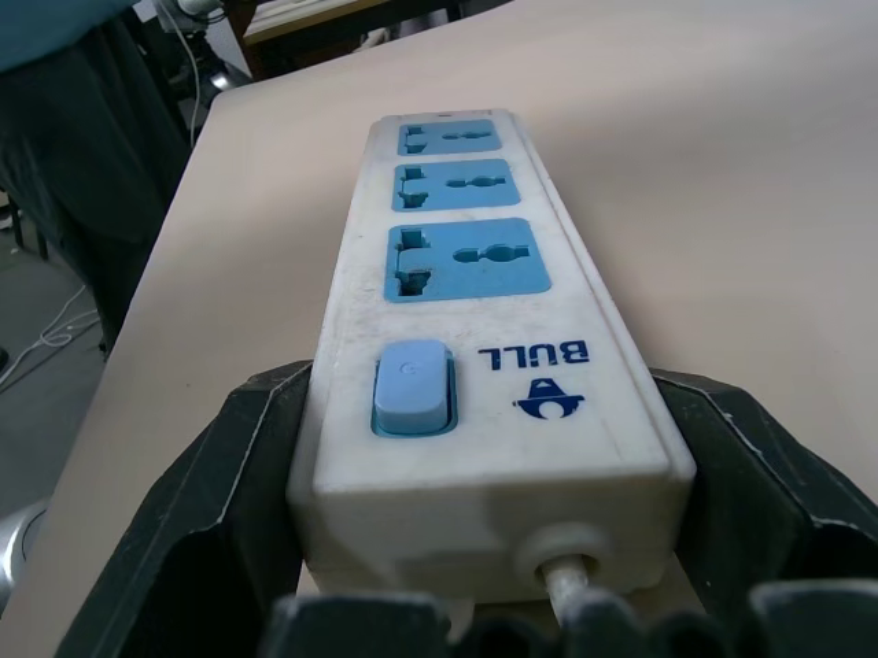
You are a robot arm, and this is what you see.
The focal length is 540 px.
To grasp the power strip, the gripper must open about 2.1 inches.
